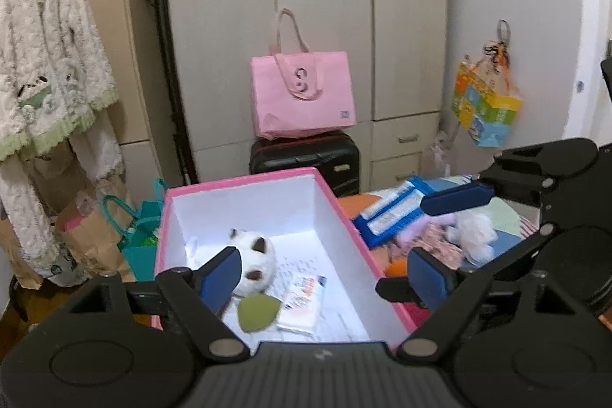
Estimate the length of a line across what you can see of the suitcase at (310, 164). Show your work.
Actual span ≈ 35.9 cm
Endpoints: (249, 164), (359, 164)
Span in pixels = 359 − 249 = 110 px
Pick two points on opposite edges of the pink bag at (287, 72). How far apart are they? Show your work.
Actual span ≈ 31.7 cm
Endpoints: (252, 75), (348, 69)
Span in pixels = √((348 − 252)² + (75 − 69)²) = 96 px
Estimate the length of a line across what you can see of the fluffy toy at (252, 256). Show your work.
Actual span ≈ 7.3 cm
Endpoints: (251, 232), (255, 293)
Span in pixels = √((255 − 251)² + (293 − 232)²) = 61 px
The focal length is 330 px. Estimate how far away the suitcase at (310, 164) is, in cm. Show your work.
Depth = focal length × actual span ÷ span in pixels = 330 × 35.9 ÷ 110 = 107.7 cm
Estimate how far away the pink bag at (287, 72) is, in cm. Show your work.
Depth = focal length × actual span ÷ span in pixels = 330 × 31.7 ÷ 96 = 109.0 cm
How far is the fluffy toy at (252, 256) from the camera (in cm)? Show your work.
Depth = focal length × actual span ÷ span in pixels = 330 × 7.3 ÷ 61 = 39.5 cm
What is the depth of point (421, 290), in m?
0.13
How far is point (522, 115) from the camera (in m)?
0.92
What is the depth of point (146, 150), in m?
1.18
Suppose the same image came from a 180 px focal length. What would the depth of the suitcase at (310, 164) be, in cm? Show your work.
Depth = focal length × actual span ÷ span in pixels = 180 × 35.9 ÷ 110 = 58.7 cm
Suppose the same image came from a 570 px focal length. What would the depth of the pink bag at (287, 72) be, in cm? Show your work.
Depth = focal length × actual span ÷ span in pixels = 570 × 31.7 ÷ 96 = 188.2 cm
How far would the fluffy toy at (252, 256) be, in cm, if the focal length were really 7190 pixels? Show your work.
Depth = focal length × actual span ÷ span in pixels = 7190 × 7.3 ÷ 61 = 860.4 cm
